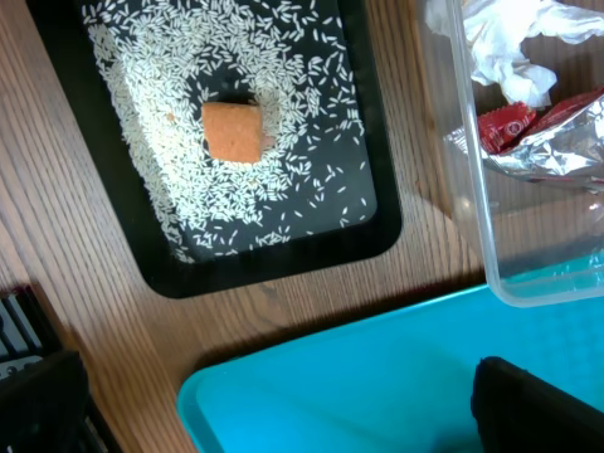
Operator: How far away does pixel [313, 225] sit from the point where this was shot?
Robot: 31.4 cm
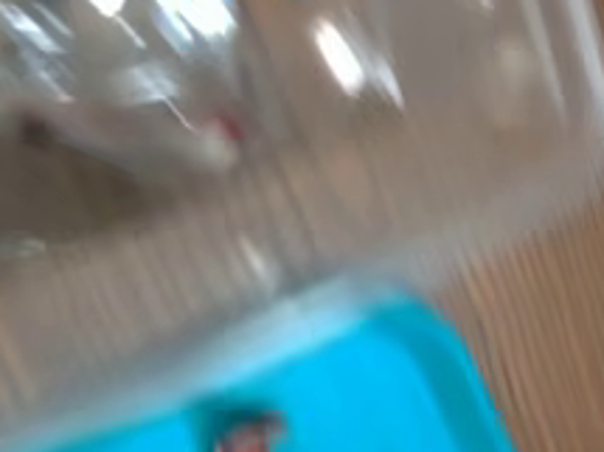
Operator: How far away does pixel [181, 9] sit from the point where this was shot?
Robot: 24.9 cm
